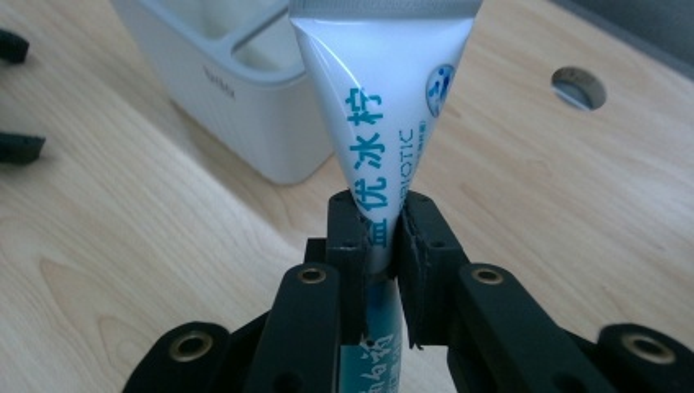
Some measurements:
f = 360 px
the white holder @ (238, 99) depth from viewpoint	170 millimeters
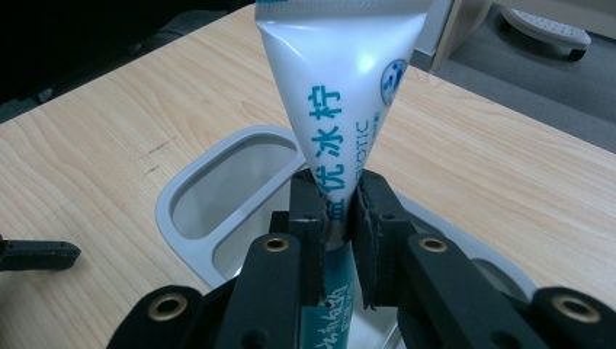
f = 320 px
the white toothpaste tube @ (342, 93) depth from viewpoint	73 millimeters
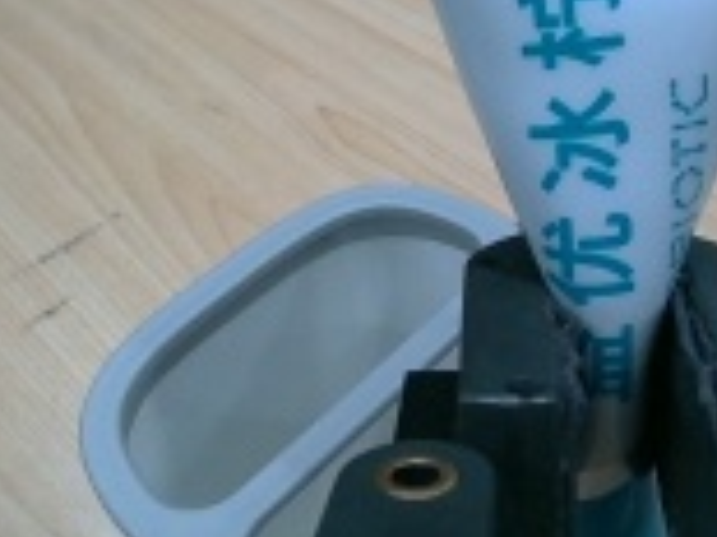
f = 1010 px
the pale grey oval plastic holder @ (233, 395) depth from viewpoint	184 millimeters
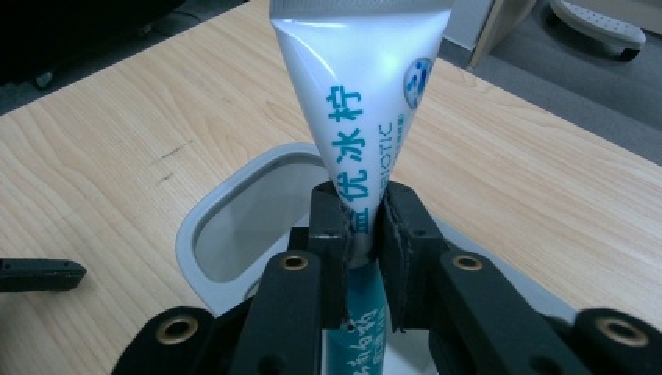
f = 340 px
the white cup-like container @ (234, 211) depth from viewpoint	145 millimeters
